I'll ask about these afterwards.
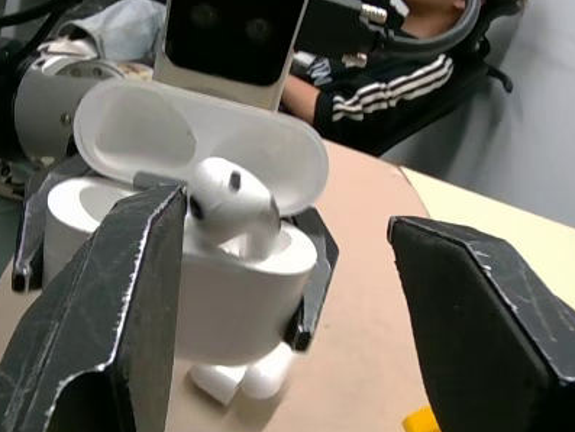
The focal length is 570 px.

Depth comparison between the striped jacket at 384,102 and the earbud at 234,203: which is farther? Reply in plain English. Comparing the earbud at 234,203 and the striped jacket at 384,102, the more distant object is the striped jacket.
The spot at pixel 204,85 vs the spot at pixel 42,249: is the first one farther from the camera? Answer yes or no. yes
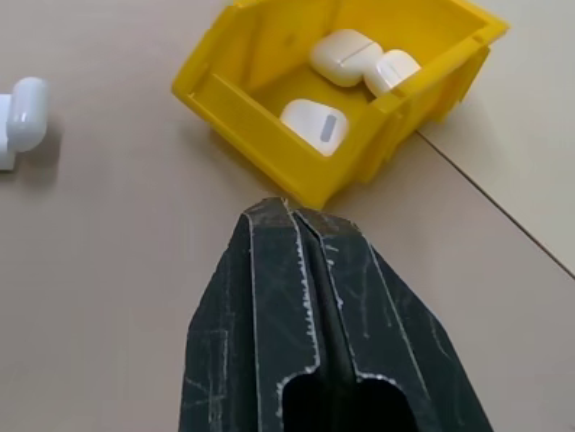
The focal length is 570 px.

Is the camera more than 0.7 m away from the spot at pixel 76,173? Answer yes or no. no
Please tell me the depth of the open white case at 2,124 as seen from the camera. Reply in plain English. The depth of the open white case at 2,124 is 0.296 m.
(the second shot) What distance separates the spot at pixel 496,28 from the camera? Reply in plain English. The camera is separated from the spot at pixel 496,28 by 0.354 m.
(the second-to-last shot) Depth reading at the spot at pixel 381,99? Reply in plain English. The spot at pixel 381,99 appears at a camera distance of 1.228 m.
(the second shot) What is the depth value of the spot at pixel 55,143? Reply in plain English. The range from the camera to the spot at pixel 55,143 is 0.317 m.
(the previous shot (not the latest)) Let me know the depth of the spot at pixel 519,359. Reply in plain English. The distance between the lens and the spot at pixel 519,359 is 0.065 m.
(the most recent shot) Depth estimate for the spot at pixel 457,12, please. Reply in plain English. The depth of the spot at pixel 457,12 is 0.363 m.
